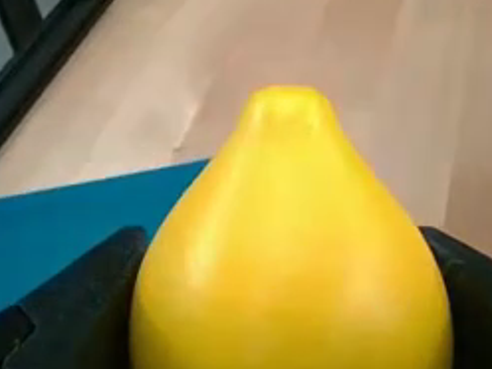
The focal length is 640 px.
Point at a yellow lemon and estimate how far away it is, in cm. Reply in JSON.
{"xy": [292, 310], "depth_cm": 6.6}
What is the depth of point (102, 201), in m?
0.255
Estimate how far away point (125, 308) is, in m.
0.083
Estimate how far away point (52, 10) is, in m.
0.418
